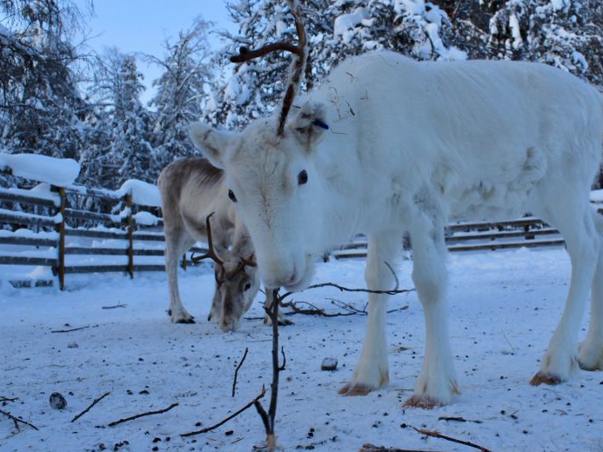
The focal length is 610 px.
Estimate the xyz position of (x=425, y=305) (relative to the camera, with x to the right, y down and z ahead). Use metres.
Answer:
(0.61, 0.39, 2.99)

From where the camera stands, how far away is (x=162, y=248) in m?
15.9

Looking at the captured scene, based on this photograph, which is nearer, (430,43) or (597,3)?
(430,43)

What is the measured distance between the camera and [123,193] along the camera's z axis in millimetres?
14285

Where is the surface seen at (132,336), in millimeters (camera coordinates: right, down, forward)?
(-1544, 1018, 5704)

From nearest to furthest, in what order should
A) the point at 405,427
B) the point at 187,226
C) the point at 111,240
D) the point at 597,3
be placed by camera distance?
the point at 405,427, the point at 187,226, the point at 111,240, the point at 597,3

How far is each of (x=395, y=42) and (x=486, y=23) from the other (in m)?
9.82

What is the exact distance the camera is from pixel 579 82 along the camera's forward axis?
4032 millimetres

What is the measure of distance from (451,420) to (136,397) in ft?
5.50

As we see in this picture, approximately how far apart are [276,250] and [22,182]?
81.5 ft

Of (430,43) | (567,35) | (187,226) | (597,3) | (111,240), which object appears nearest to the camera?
(187,226)

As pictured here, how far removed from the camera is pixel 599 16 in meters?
25.6

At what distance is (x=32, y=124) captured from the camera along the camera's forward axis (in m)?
8.88

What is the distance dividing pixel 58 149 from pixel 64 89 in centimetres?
1958

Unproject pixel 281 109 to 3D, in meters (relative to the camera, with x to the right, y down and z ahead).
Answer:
(-0.09, -0.53, 2.75)

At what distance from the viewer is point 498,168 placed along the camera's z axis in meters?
3.41

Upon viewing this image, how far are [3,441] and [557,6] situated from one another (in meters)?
19.1

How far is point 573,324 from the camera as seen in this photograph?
11.1 ft

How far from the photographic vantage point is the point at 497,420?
2.47 m

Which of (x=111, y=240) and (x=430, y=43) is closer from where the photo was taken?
(x=430, y=43)

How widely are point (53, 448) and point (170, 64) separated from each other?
27.7m

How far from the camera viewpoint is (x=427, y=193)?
307cm
